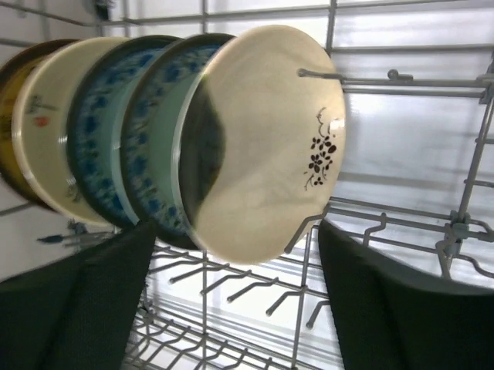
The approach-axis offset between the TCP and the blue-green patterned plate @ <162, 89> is 80 mm.
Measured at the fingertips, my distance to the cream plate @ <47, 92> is 165 mm.
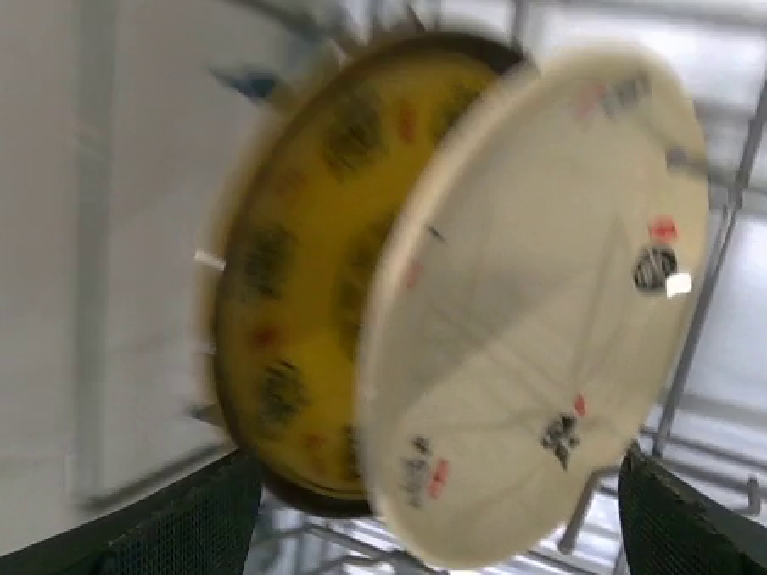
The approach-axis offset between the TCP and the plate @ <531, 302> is 62 mm.
